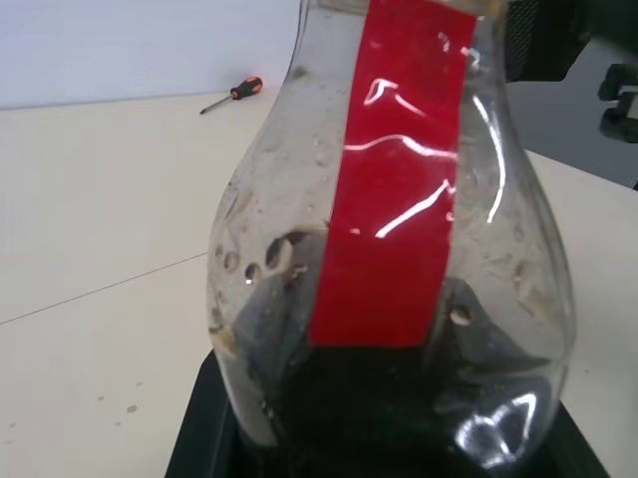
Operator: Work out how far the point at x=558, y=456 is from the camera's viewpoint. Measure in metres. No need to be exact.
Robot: 0.06 metres.
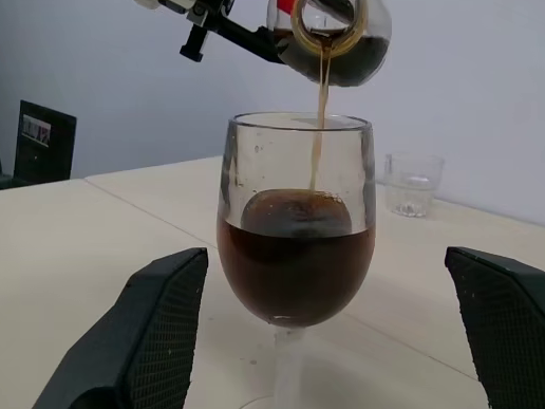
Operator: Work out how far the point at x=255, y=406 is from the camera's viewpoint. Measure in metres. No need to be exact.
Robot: 0.25 metres.
